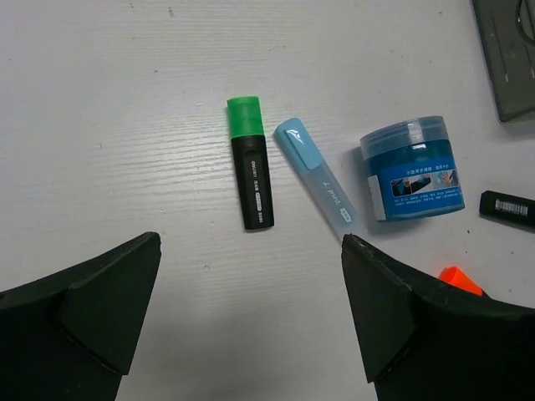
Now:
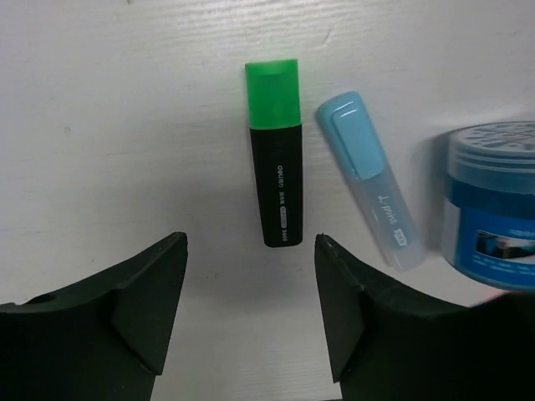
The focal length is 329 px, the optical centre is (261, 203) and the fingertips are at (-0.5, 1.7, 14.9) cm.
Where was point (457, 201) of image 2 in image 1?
[374, 171]
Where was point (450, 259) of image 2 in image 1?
[382, 216]
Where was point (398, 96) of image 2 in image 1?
[323, 123]
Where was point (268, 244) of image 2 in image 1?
[248, 228]
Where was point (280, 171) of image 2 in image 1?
[253, 165]
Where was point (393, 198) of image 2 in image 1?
[333, 184]
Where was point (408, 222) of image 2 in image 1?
[349, 205]
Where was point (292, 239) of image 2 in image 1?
[267, 221]
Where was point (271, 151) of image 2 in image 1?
[246, 150]
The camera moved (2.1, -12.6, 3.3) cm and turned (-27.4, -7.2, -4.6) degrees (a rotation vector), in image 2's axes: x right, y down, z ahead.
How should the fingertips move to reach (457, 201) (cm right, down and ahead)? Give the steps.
Same point in image 1: (374, 171)
Lens distortion: small
Corrected for the turn = (374, 171) rotated by (27.4, 7.2, 4.6) degrees = (460, -4)
Disparity in y = -4 − 201 = -205 px
Pixels from centre = -4 − 203 = -207 px
Depth = (focal length × move down − pixels from centre × move ahead) / disparity = (329 × (-12.6) − (-207) × 3.3) / (-205) = (-4145.4 − (-683.1)) / (-205) = -3462.3 / (-205) = 16.9 cm
Right of the camera = (x − centre x) × depth / focal length = (457 − 261) × 16.9 / 329 = 10.1 cm
Down from the camera = (y − centre y) × depth / focal length = (201 − 203) × 16.9 / 329 = -0.1 cm
From the fingertips = (right, down, depth) − fingertips = (10.1, -0.1, 16.9) − (-0.5, 1.7, 14.9) = (10.6, -1.8, 2.0) cm
Would the fingertips close on that exact spot? no
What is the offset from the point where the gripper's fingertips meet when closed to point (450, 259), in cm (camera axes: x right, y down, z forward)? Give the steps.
Same point in image 1: (382, 216)
Lens distortion: small
Corrected for the turn = (382, 216) rotated by (27.4, 7.2, 4.6) degrees = (452, 58)
Disparity in y = 58 − 259 = -201 px
Pixels from centre = 58 − 203 = -145 px
Depth = (focal length × move down − pixels from centre × move ahead) / disparity = (329 × (-12.6) − (-145) × 3.3) / (-201) = (-4145.4 − (-478.5)) / (-201) = -3666.9 / (-201) = 18.2 cm
Right of the camera = (x − centre x) × depth / focal length = (450 − 261) × 18.2 / 329 = 10.5 cm
Down from the camera = (y − centre y) × depth / focal length = (259 − 203) × 18.2 / 329 = 3.1 cm
From the fingertips = (right, down, depth) − fingertips = (10.5, 3.1, 18.2) − (-0.5, 1.7, 14.9) = (11.0, 1.4, 3.3) cm
Would the fingertips close on that exact spot? no
